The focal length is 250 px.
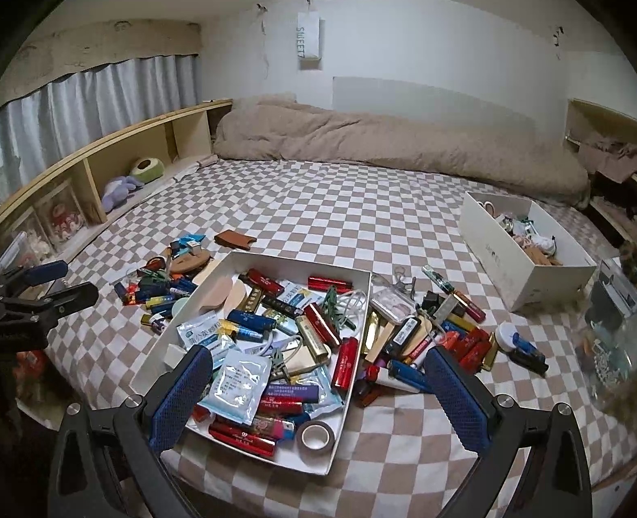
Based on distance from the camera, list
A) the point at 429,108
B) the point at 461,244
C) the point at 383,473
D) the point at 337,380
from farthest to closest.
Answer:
the point at 429,108
the point at 461,244
the point at 337,380
the point at 383,473

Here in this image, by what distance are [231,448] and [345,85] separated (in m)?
1.371

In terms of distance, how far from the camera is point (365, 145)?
964mm

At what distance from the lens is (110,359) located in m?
0.280

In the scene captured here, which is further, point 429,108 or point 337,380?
point 429,108

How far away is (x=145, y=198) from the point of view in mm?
714

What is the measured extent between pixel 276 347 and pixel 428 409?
0.688 ft

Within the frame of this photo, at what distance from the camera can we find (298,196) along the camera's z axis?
726 millimetres

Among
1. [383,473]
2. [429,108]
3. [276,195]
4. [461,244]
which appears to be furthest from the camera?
[429,108]

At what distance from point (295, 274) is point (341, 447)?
0.939ft

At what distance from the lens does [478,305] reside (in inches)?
15.03

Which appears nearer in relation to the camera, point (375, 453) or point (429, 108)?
point (375, 453)

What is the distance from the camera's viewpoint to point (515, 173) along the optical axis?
34.39 inches

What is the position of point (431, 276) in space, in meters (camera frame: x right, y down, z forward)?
(0.215, 0.031, 0.438)

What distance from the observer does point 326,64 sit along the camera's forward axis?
0.990m

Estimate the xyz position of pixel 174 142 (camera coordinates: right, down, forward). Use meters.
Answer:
(-0.730, -0.609, 1.019)

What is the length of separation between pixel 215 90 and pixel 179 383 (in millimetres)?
1549

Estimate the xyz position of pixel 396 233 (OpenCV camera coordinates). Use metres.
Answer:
(0.182, -0.060, 0.562)

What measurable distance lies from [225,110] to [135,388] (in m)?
1.270

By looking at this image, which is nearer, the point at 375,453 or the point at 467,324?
the point at 375,453

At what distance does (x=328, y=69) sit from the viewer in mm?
1004

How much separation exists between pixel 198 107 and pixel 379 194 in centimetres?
89.6

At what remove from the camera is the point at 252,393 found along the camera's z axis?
244 mm
